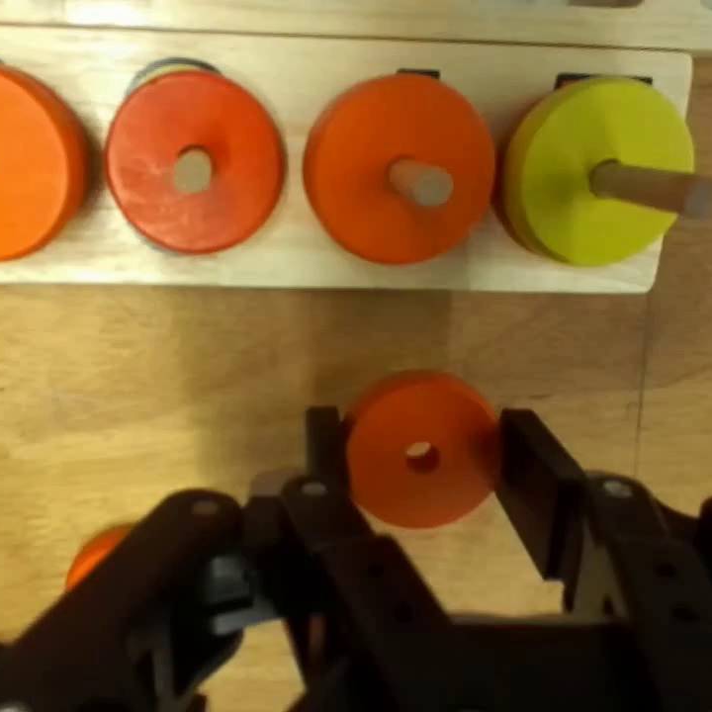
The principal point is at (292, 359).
- Could you estimate the x, y, z coordinates of the red-orange disc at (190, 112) relative to the camera? I'd like them in cm, and the axes are x right, y down, z forward.
= [-2.0, -4.9, 14.4]
